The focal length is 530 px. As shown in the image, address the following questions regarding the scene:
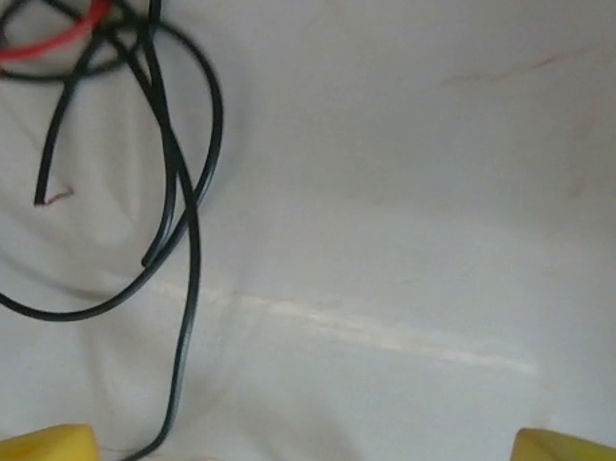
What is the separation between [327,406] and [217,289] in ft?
0.17

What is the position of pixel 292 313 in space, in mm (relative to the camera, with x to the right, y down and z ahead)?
(-5, 27, 166)

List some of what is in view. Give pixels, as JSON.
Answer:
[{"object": "black cable", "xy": [194, 278]}]

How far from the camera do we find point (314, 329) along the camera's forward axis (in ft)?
0.55

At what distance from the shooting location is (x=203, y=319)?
17.4 cm

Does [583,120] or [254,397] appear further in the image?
[254,397]

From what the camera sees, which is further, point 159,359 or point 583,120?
point 159,359

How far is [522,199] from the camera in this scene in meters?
0.14

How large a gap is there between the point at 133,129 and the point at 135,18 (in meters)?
0.03

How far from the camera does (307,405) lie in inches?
6.83

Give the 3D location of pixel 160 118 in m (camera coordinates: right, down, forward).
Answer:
(-0.043, -0.032, 0.155)

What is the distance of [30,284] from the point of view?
0.610 feet

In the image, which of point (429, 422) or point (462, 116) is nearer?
point (462, 116)

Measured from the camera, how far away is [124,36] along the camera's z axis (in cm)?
15.5

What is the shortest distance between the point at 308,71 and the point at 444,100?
3.7 cm

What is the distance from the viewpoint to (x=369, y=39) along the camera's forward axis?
142 millimetres

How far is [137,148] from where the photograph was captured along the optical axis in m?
0.16

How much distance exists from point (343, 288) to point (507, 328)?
4.9cm
